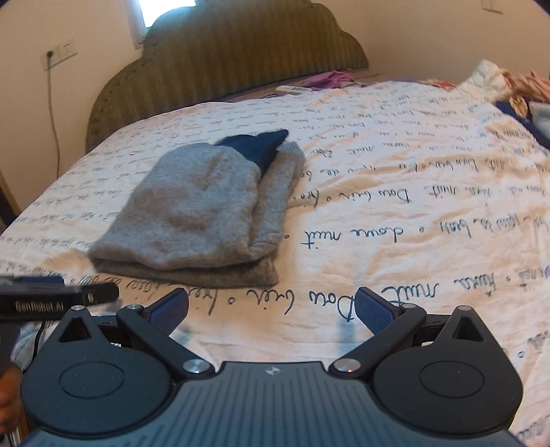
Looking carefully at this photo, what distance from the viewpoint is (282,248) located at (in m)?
0.219

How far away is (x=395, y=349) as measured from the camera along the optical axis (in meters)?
0.061

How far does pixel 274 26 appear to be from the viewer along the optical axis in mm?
1137

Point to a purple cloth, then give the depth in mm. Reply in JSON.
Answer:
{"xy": [330, 79], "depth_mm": 922}

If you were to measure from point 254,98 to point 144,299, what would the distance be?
1.068 meters

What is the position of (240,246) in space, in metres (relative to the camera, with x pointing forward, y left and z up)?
(0.176, 0.022, -0.011)

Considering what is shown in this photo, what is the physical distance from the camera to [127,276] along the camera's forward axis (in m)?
0.220

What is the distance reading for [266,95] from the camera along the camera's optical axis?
3.404ft

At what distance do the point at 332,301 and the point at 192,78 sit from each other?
122.1 cm

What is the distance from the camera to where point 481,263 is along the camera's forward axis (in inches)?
6.32

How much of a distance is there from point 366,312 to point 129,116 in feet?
3.871

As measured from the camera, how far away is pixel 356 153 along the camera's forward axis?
347 mm

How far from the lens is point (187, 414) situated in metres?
0.040

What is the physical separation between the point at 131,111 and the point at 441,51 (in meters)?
2.007

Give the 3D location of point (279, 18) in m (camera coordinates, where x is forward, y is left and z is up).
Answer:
(1.122, -0.042, 1.243)

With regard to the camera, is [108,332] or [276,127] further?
[276,127]

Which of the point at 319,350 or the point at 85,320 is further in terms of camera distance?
the point at 319,350

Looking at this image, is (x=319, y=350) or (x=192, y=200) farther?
(x=192, y=200)
